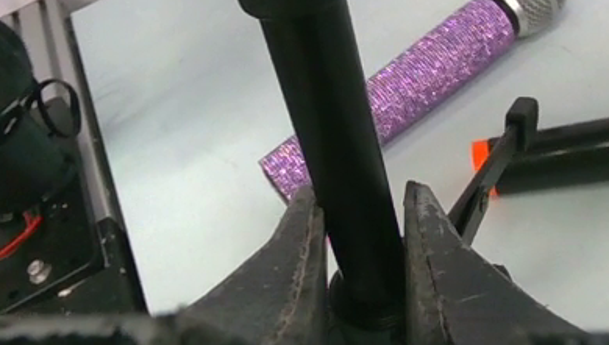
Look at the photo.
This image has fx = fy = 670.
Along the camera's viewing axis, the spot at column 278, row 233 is 113 millimetres out.
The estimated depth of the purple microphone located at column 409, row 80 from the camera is 409 millimetres.
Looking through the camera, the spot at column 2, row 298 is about 438 millimetres away.
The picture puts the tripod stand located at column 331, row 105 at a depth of 109 millimetres.
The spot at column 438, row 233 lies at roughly 112 millimetres from the camera.
